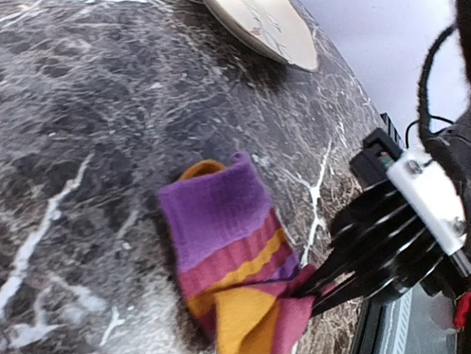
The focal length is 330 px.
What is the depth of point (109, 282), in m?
0.138
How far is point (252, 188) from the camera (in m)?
0.185
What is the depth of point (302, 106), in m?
0.316
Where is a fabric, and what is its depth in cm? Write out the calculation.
Pixel: (239, 273)
Opposite edges: (183, 173), (289, 353)
Apparent size = sqrt((289 - 183)**2 + (353 - 173)**2) = 209 px
Actual size ~ 10.9 cm
Depth = focal length * actual size / apparent size = 330 * 10.9 / 209 = 17.2 cm
